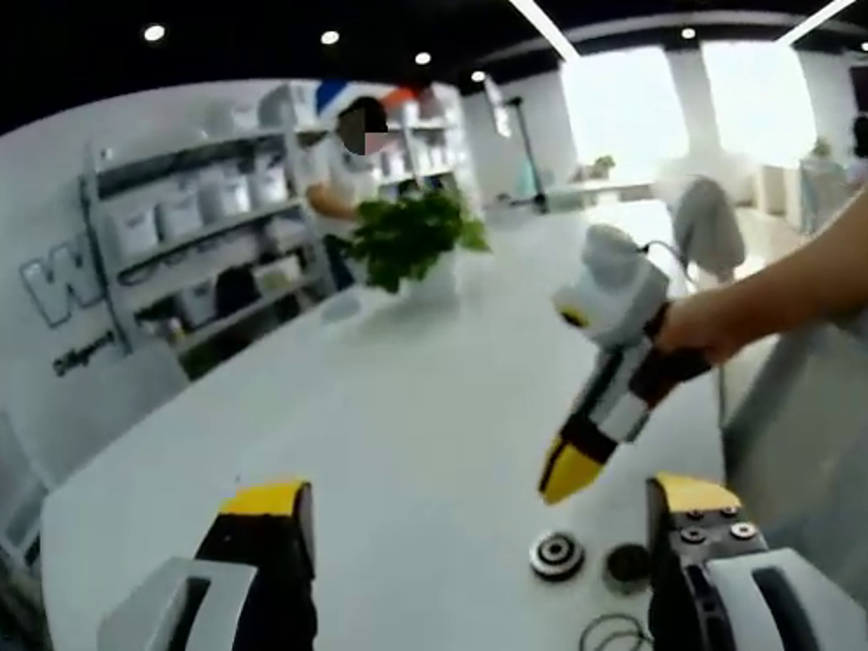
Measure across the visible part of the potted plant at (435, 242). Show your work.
Real span ≈ 33.1 cm
Endpoints: (351, 242), (486, 242)
Span in the image = 486 − 351 = 135 px
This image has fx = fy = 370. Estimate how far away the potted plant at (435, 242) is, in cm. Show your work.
Distance = focal length × real span / span in the image = 370 × 33.1 / 135 = 90.7 cm
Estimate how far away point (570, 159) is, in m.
4.72
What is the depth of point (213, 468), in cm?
45.0
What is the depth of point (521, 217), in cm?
200.1
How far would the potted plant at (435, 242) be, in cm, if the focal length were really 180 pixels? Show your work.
Distance = focal length × real span / span in the image = 180 × 33.1 / 135 = 44.1 cm
